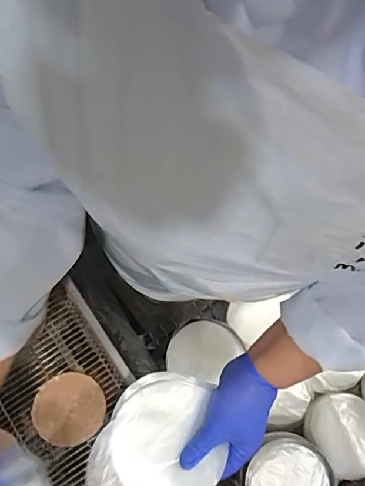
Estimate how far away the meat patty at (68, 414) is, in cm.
54.5
